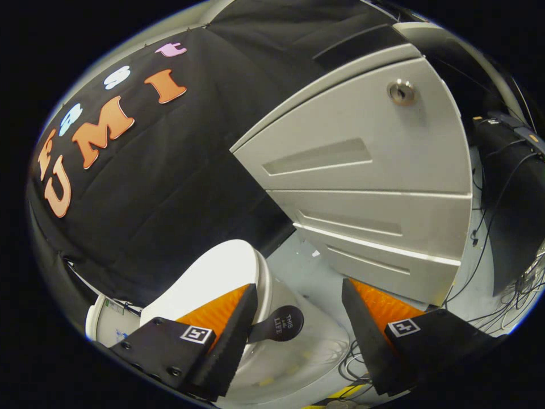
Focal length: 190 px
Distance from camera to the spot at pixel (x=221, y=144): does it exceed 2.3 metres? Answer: no
